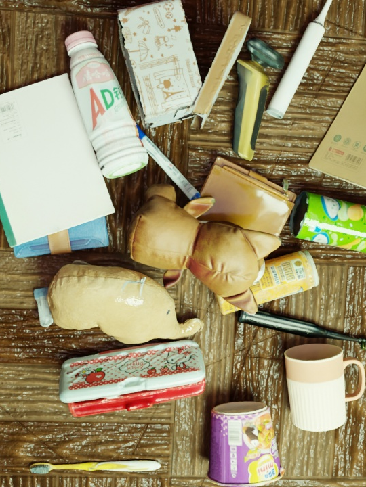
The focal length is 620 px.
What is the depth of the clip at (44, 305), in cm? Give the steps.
Edge pixels: (39, 288), (46, 327)
Real size ≈ 5.7 cm
Apparent size = √((46 - 39)² + (327 - 288)²) = 40 px
Depth = focal length · real size / apparent size = 620 · 5.7 / 40 = 88.3 cm
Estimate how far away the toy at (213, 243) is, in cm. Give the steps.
Edge pixels: (132, 221), (262, 267)
Real size ≈ 18.7 cm
Apparent size = √((262 - 132)² + (267 - 221)²) = 138 px
Depth = focal length · real size / apparent size = 620 · 18.7 / 138 = 84.0 cm
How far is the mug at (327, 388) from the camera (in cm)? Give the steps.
Edge pixels: (323, 343), (323, 431)
Real size ≈ 12.8 cm
Apparent size = 431 - 343 = 88 px
Depth = focal length · real size / apparent size = 620 · 12.8 / 88 = 90.2 cm
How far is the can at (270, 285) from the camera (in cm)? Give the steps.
Edge pixels: (216, 297), (316, 268)
Real size ≈ 15.0 cm
Apparent size = √((316 - 216)² + (297 - 268)²) = 104 px
Depth = focal length · real size / apparent size = 620 · 15.0 / 104 = 89.4 cm
